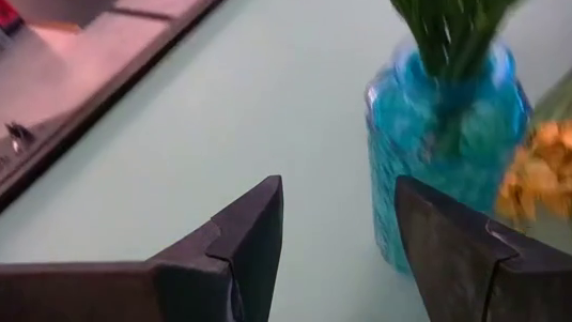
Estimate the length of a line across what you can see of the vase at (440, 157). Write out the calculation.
Actual size ≈ 4.8 cm
Endpoints: (369, 157), (511, 157)
Size in the image = 511 - 369 = 142 px
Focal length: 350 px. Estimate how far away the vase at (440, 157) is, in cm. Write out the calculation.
Depth = focal length * actual size / size in the image = 350 * 4.8 / 142 = 11.8 cm
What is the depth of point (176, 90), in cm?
32.9
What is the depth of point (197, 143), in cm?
28.2
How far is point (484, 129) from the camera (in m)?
0.11
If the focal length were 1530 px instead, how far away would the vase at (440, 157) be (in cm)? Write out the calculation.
Depth = focal length * actual size / size in the image = 1530 * 4.8 / 142 = 51.7 cm
